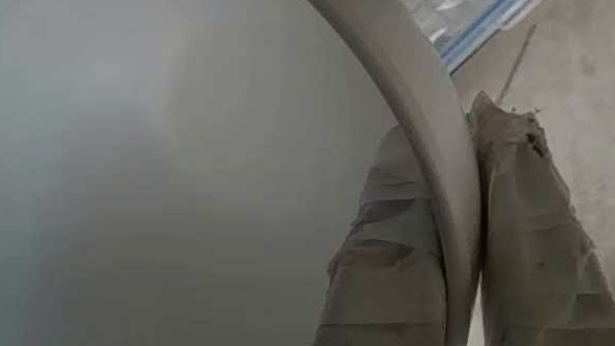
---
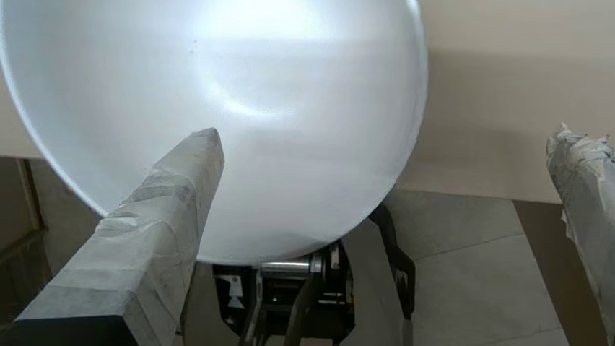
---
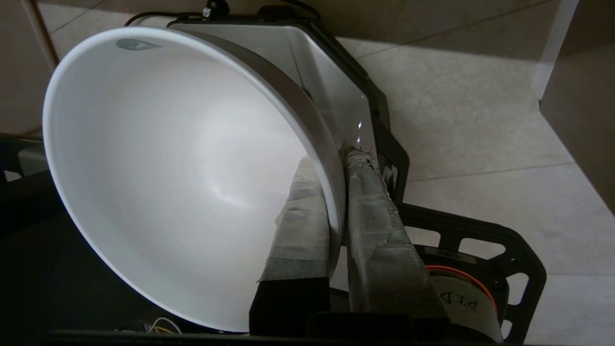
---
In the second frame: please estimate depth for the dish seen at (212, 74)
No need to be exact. ~170 mm
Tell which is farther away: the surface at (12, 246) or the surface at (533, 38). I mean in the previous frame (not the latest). the surface at (12, 246)
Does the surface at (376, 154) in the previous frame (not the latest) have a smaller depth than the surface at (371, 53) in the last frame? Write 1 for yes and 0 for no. 1
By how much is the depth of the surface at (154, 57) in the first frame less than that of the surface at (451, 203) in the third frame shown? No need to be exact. 645 mm
